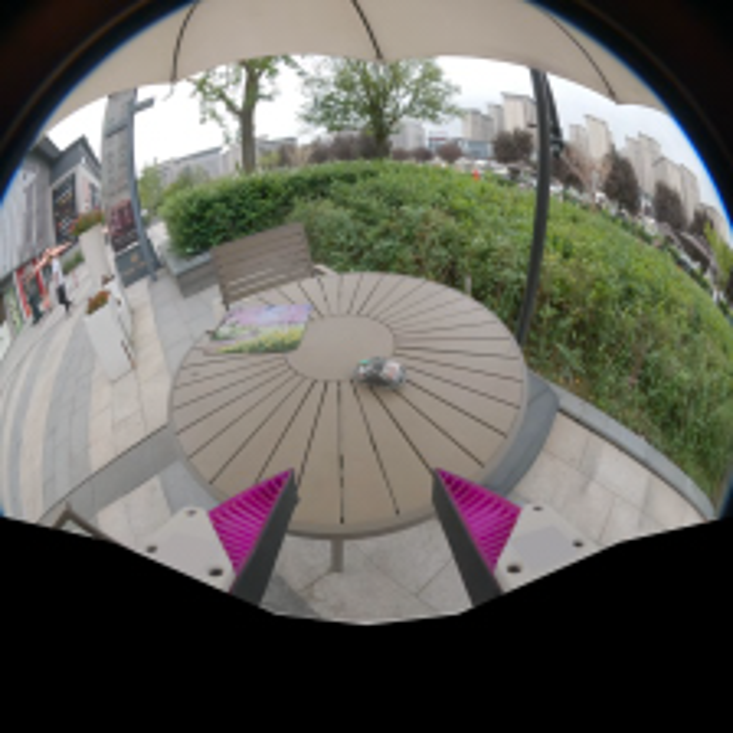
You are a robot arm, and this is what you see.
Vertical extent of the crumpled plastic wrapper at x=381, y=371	4 centimetres
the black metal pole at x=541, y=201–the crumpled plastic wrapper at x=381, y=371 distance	86 centimetres
